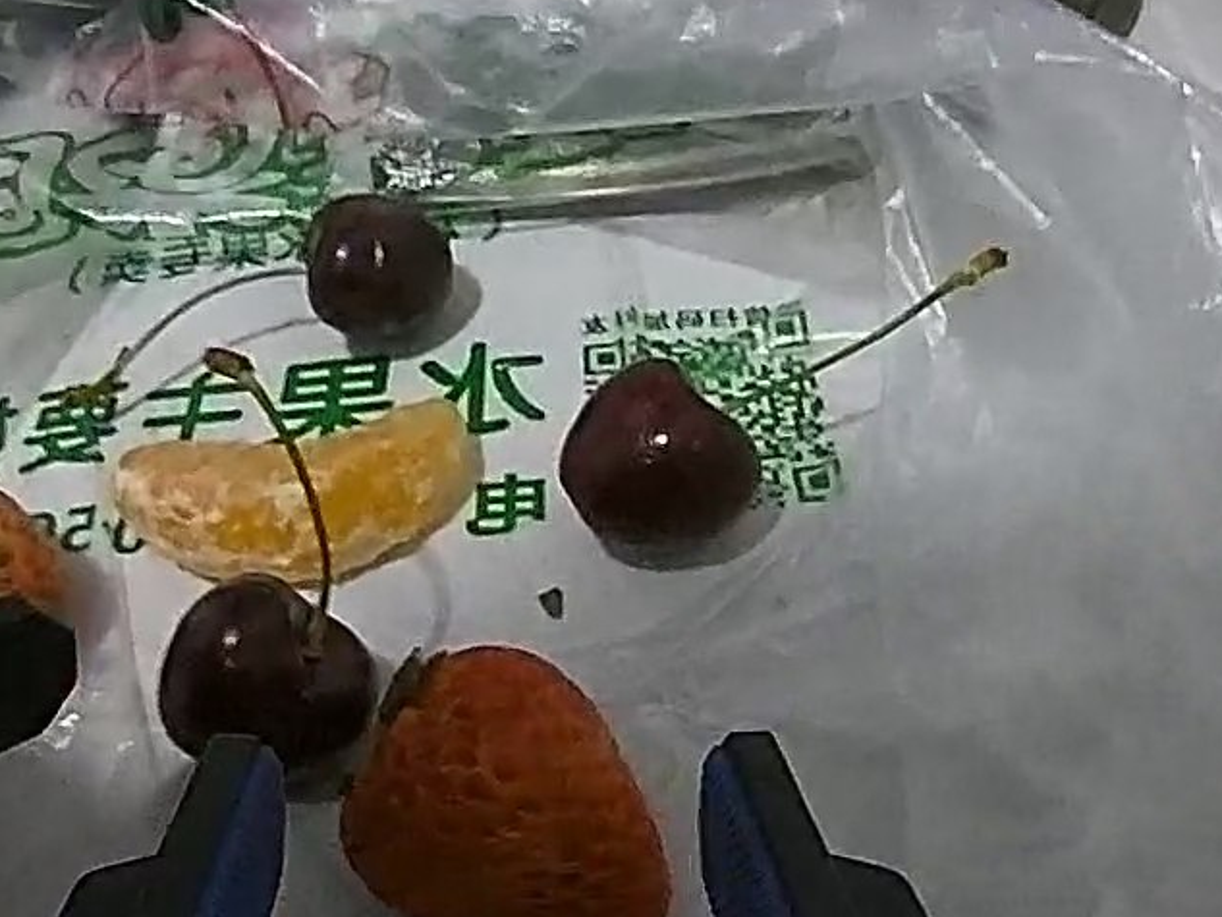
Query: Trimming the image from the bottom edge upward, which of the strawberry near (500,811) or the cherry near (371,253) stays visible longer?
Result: The cherry.
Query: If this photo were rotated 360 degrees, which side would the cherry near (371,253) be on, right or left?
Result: Left.
